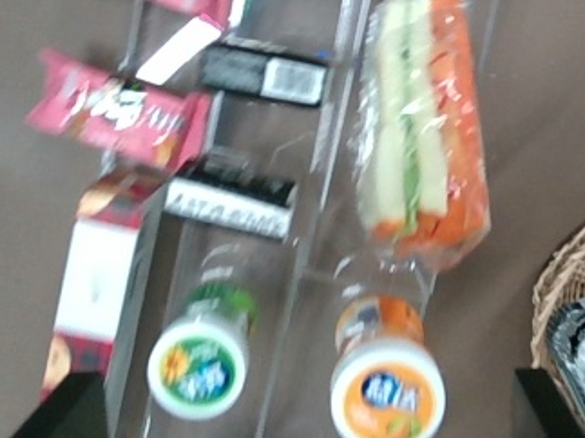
[request] What is the depth value of the sandwich? I need it in centimeters. Roughly is fine.
[reply] 32
[request] I want to know how far the green-lidded cup is from the camera. I need it in centimeters. Roughly is fine.
[reply] 41
[request] What is the depth value of pixel (100, 328)? I need it in centimeters. Roughly is fine.
[reply] 47
[request] At which pixel can you see an orange-lidded cup, and how far away, in centimeters?
[reply] (388, 388), 34 centimeters
[request] Depth estimate for pixel (71, 294), please. I need it in centimeters. Roughly is fine.
[reply] 47
